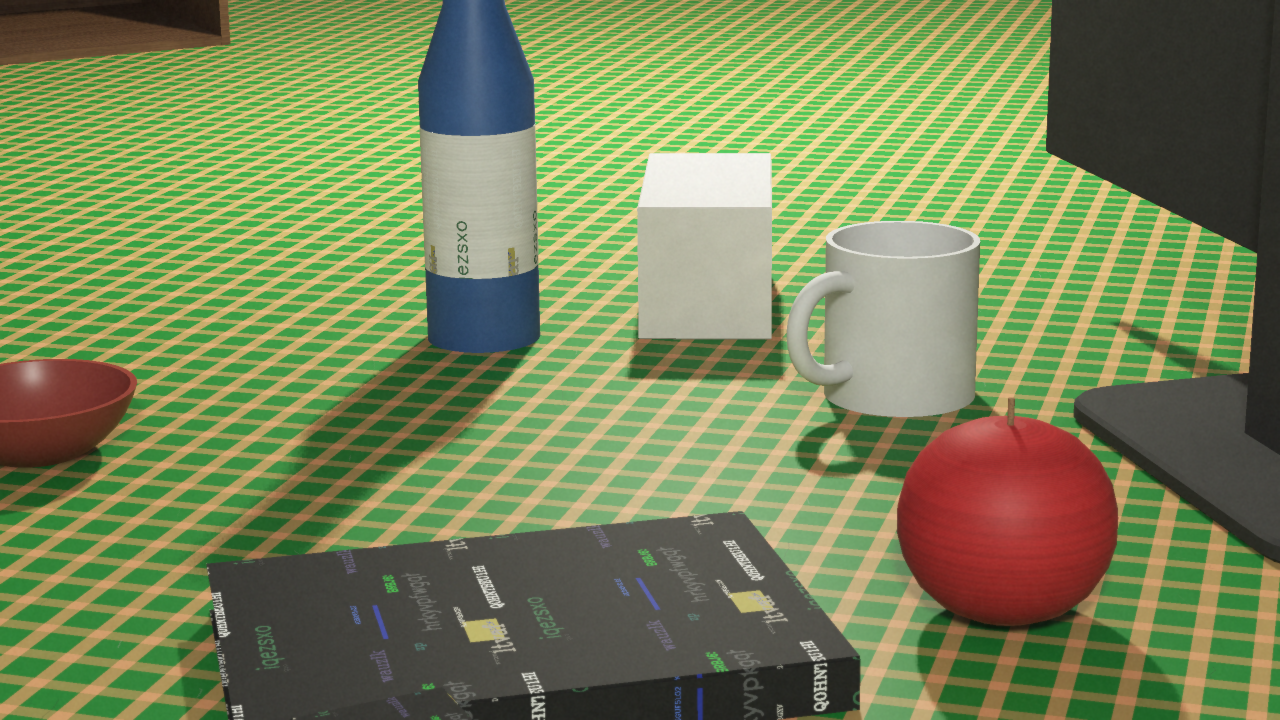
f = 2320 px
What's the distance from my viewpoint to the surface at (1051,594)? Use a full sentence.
Along the camera's viewing axis, the surface at (1051,594) is 83.6cm out.
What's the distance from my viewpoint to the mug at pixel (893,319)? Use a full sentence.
Along the camera's viewing axis, the mug at pixel (893,319) is 108.7cm out.
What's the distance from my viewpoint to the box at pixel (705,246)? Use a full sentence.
Along the camera's viewing axis, the box at pixel (705,246) is 121.1cm out.
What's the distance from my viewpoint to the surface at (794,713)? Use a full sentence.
Along the camera's viewing axis, the surface at (794,713) is 79.3cm out.
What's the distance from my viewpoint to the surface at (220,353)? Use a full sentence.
Along the camera's viewing axis, the surface at (220,353) is 121.2cm out.
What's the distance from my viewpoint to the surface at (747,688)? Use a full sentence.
Along the camera's viewing axis, the surface at (747,688) is 78.6cm out.
